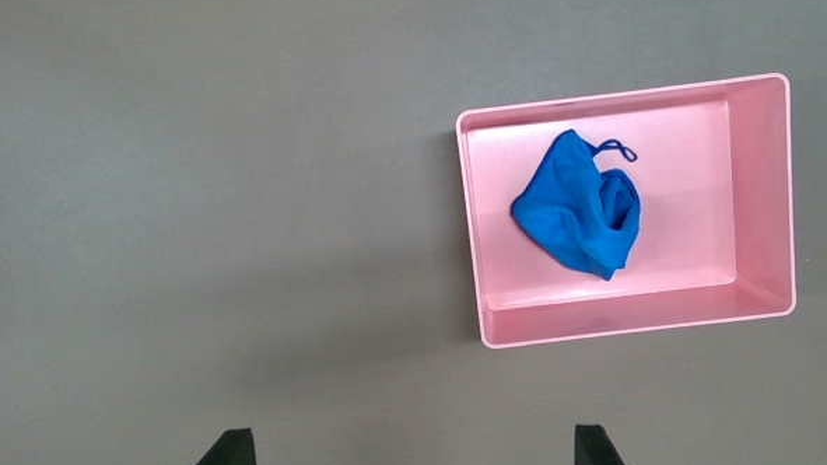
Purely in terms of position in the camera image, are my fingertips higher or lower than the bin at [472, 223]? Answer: lower
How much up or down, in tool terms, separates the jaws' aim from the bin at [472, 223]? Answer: up by 2.9 centimetres
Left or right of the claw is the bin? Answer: right
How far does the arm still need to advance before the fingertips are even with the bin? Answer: approx. 40.7 centimetres
